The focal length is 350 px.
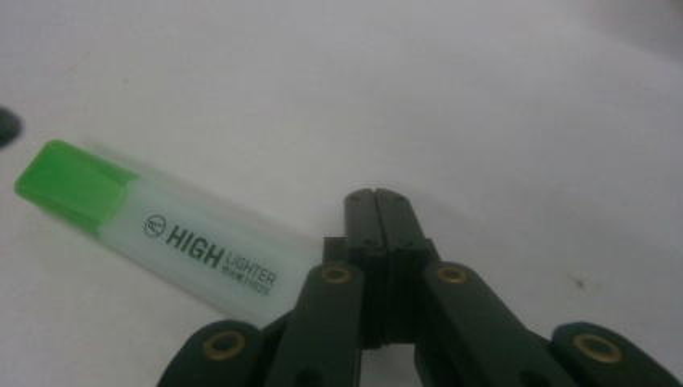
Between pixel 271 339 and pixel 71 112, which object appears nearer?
pixel 271 339

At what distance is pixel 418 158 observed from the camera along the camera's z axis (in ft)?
0.394

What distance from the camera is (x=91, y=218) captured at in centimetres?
10.9

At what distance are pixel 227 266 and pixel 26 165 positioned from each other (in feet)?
0.331

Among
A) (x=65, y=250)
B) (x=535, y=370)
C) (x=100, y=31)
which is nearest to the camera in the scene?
(x=535, y=370)

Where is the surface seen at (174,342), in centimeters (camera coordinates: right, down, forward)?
(-5.2, 4.6, 10.9)

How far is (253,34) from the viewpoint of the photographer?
0.143m

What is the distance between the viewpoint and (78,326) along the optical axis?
11.3 centimetres

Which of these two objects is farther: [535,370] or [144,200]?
[144,200]

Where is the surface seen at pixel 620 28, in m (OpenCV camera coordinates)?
(0.104, -0.062, 0.129)

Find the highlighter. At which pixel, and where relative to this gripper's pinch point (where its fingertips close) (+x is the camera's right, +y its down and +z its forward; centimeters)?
(161, 231), offset (-6.2, 0.3, -0.9)

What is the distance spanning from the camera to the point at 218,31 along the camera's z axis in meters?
0.146

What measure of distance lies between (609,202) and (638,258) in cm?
1.8

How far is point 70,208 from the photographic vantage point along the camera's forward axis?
4.36 inches

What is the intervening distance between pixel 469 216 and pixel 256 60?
0.328 ft

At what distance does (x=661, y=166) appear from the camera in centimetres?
11.2

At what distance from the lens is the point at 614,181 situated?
112 mm

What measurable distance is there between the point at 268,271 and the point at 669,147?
13.4 cm
